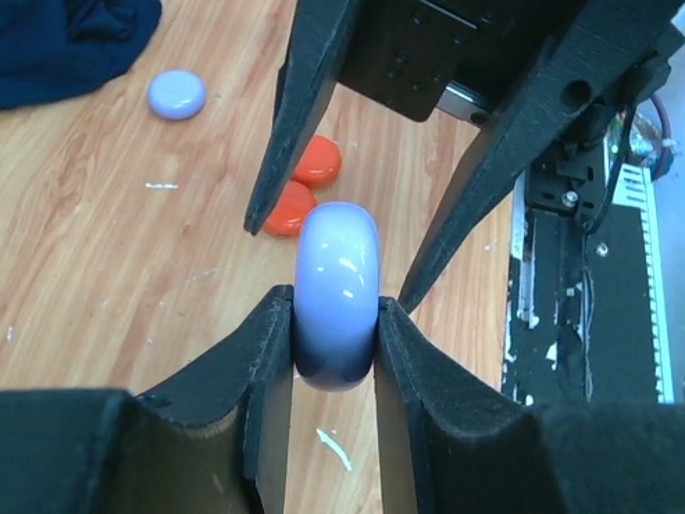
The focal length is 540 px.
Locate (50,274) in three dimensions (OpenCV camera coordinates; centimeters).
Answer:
(-21.9, 1.3, 40.3)

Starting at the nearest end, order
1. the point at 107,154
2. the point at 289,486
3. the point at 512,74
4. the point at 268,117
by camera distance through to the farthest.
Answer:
the point at 512,74 → the point at 289,486 → the point at 107,154 → the point at 268,117

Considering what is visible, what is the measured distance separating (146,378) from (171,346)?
1.07 inches

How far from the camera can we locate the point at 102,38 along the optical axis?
0.485 metres

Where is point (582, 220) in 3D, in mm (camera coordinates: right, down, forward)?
(205, -32, 464)

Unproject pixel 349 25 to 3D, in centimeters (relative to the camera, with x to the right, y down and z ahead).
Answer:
(0.2, -6.8, 15.6)

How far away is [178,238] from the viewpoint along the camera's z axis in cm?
42.7

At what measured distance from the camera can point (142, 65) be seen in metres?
0.504

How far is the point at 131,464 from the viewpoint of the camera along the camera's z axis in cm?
4.2

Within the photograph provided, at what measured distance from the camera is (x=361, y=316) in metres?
0.122

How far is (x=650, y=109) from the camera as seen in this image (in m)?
0.532

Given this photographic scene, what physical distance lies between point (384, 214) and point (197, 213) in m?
0.153

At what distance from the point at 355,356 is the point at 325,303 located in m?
0.015

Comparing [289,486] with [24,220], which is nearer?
[289,486]

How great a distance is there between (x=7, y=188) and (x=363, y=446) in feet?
1.132

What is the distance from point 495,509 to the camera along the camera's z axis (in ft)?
0.148

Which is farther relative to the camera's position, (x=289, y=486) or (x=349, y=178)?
(x=349, y=178)

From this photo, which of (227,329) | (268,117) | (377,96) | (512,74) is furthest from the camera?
(268,117)

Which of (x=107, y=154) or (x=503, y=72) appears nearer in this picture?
(x=503, y=72)

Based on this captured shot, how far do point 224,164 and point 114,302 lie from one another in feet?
0.478

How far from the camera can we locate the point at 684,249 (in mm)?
469

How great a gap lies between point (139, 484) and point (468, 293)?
1.327ft

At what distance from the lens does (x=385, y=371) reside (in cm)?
10.7
